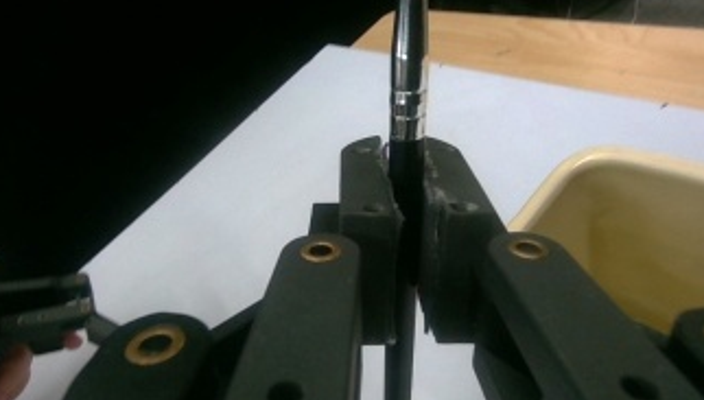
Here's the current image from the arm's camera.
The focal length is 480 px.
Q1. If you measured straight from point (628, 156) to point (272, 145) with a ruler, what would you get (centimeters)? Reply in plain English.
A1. Approximately 38.1 cm.

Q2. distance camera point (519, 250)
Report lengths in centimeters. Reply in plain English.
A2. Roughly 7.8 cm from the viewpoint.

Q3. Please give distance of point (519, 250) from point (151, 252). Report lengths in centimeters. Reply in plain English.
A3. Straight line: 45.2 cm.

